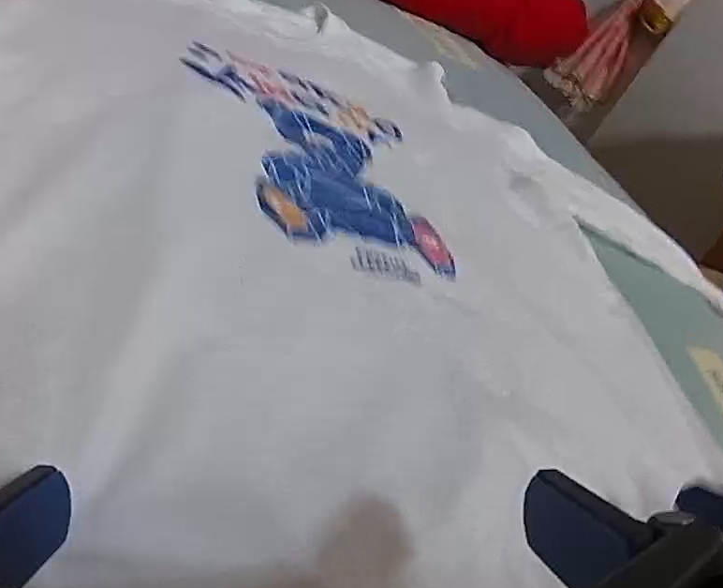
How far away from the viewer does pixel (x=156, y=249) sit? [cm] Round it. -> 21
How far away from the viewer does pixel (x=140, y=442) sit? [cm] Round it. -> 16
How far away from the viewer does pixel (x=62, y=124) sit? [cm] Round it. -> 24
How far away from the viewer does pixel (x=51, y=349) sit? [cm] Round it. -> 16
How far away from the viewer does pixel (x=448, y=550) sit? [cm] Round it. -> 19
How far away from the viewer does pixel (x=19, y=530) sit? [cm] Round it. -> 11
